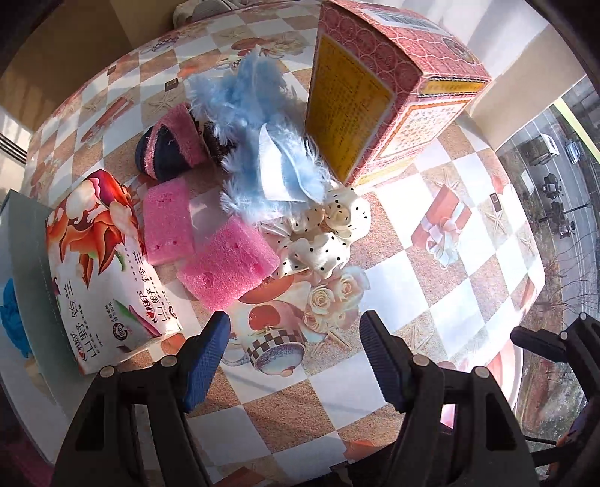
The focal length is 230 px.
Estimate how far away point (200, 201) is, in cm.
19.3
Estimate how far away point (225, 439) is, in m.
0.160
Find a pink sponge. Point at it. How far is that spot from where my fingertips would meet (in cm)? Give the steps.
Where the fingertips would meet: at (294, 316), depth: about 13.1 cm
Pink sponge: at (234, 262), depth: about 15.0 cm
Ahead = object depth - fingertip depth = 15.0 - 13.1 = 1.9 cm
Right of the fingertips: about -4.0 cm
Down from the fingertips: about -3.0 cm
Straight-line distance = sqrt(ahead^2 + right^2 + down^2) = sqrt(1.9^2 + (-4.0)^2 + (-3.0)^2) = 5.3 cm
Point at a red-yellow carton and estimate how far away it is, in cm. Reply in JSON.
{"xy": [392, 78], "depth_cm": 7.1}
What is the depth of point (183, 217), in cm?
17.1
